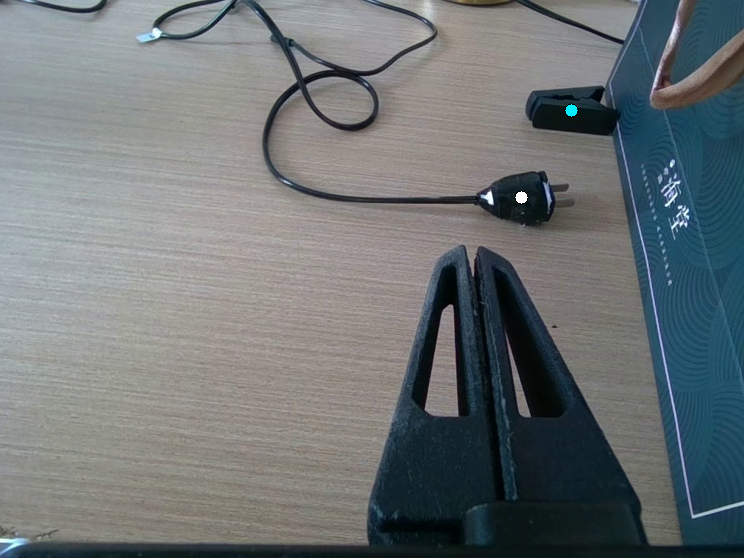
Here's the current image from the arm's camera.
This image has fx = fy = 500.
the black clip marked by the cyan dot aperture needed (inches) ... 1.0
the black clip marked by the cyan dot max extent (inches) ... 1.9
